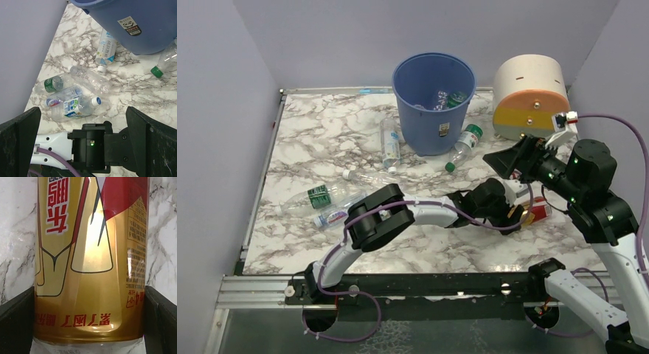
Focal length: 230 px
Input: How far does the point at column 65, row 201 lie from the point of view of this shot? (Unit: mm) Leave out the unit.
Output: 117
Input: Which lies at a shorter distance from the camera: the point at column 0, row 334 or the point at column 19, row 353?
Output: point at column 0, row 334
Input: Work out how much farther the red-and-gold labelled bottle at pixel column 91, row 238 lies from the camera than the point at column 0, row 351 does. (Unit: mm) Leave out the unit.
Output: 23
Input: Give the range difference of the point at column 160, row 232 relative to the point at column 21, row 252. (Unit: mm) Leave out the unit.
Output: 36
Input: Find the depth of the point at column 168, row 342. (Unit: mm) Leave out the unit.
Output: 88
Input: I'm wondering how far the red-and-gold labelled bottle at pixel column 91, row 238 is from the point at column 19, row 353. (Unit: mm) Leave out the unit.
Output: 64
